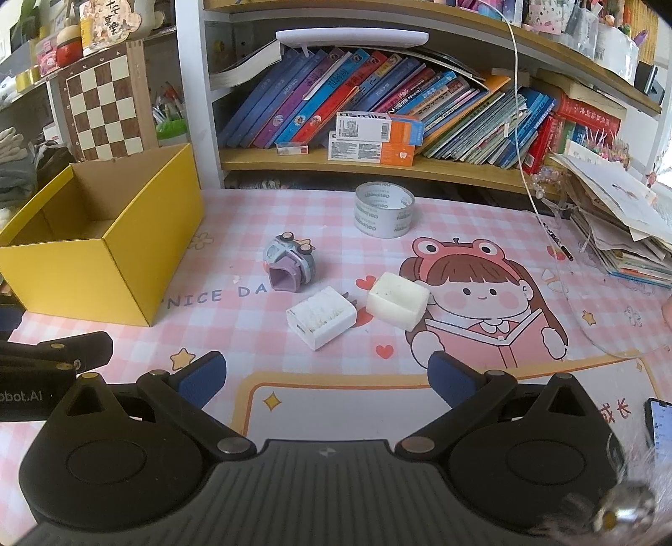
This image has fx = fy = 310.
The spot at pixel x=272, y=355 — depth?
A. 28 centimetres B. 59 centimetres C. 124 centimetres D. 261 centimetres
A.

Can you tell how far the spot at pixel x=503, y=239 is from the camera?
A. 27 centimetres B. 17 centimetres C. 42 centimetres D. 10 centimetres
C.

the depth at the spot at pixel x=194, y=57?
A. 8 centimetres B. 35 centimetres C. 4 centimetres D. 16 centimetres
B.

